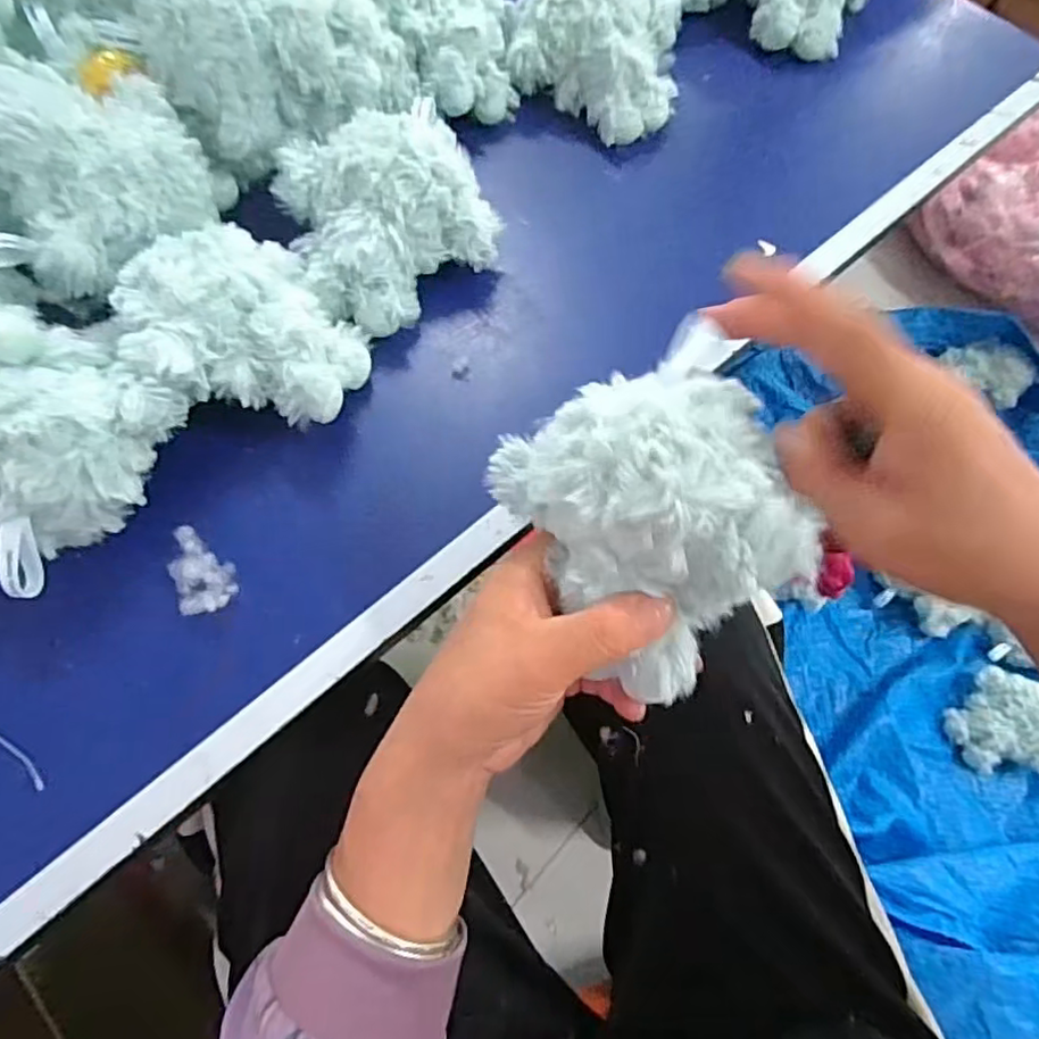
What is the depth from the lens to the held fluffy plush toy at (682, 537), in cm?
28.0
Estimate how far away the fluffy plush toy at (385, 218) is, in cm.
42.1
